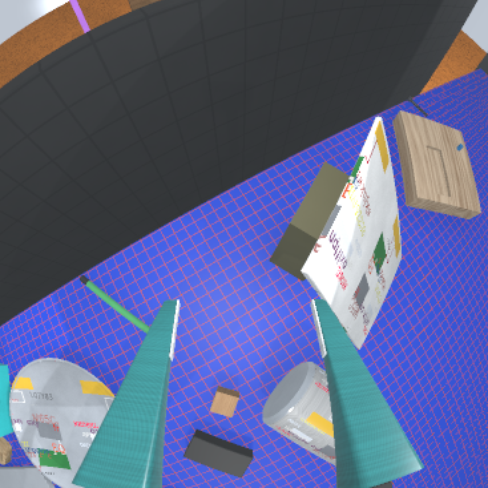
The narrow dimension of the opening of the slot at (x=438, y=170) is 0.030 meters.
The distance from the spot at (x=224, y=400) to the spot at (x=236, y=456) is 0.068 meters.
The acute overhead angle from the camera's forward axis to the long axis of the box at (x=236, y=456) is 72 deg.
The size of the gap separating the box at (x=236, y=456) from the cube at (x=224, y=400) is 0.035 meters.
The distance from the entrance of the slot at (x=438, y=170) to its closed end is 0.005 meters.
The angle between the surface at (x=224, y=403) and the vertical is 90 deg.
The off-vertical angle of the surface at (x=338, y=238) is 37 deg.
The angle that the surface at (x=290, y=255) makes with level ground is 90 deg.
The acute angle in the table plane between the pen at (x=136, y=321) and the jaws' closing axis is 31 deg.
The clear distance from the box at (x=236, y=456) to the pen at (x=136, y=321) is 0.106 meters.
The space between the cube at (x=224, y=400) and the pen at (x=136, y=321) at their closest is 0.075 meters.
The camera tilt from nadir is 15 deg.
